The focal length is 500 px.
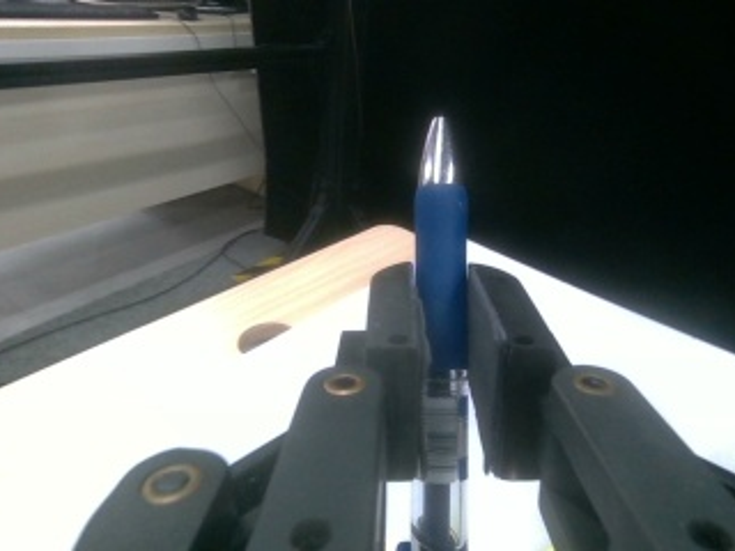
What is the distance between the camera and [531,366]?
0.237 feet

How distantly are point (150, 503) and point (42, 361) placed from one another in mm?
1457

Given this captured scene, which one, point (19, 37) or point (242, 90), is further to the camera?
point (242, 90)

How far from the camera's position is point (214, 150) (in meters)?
1.606

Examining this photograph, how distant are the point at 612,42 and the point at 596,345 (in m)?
0.576

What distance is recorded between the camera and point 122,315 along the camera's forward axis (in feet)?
4.747

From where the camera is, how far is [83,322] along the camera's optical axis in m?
1.406

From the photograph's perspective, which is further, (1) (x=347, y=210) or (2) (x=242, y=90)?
(2) (x=242, y=90)

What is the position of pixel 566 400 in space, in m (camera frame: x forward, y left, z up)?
(0.065, -0.026, -0.017)

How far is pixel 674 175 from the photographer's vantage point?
74.4 cm

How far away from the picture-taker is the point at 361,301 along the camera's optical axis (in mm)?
435

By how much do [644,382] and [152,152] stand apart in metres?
1.427

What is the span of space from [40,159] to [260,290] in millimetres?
1072

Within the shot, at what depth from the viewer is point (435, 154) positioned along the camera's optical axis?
0.309 ft

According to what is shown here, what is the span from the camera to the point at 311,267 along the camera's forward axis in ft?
1.695

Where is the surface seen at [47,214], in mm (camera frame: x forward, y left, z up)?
(1305, 814, 155)

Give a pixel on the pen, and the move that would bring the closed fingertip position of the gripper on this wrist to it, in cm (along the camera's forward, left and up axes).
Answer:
(439, 246), offset (-2.2, 0.2, 1.3)

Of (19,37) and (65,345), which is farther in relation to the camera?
(65,345)
